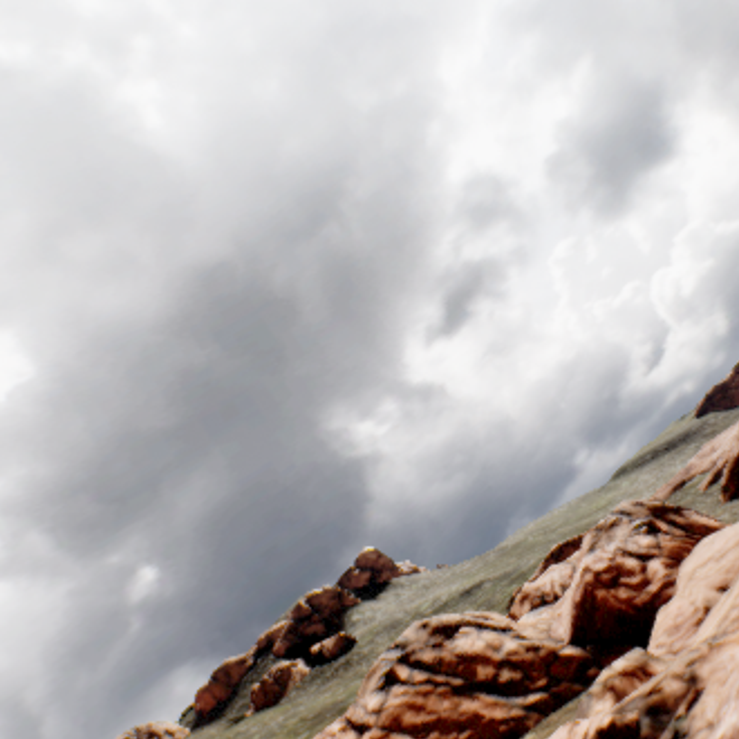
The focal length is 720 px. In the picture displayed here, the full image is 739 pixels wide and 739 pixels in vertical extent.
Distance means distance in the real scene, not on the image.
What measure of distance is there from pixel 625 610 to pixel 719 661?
52.9ft

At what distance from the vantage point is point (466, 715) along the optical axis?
118 feet

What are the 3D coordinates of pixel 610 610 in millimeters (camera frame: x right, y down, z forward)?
(13486, 13289, 38259)

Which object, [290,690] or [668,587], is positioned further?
[290,690]

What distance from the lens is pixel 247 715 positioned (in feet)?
266

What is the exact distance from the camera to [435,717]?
36.3 m

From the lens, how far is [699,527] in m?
43.5

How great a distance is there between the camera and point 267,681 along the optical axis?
271 feet

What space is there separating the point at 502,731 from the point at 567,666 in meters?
4.78

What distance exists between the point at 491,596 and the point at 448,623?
101ft

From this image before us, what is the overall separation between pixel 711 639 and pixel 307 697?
57.8 meters

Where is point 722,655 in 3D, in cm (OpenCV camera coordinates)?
(1198, 966, 2283)

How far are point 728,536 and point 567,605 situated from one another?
1094 centimetres

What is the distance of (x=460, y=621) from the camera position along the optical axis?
43.0 metres

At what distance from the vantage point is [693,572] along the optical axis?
35.9m

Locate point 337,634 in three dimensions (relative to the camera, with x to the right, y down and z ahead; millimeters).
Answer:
(-2650, 29252, 82111)

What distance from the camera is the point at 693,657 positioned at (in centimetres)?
2394

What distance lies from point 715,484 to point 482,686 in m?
34.6

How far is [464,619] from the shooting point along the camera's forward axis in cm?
4321
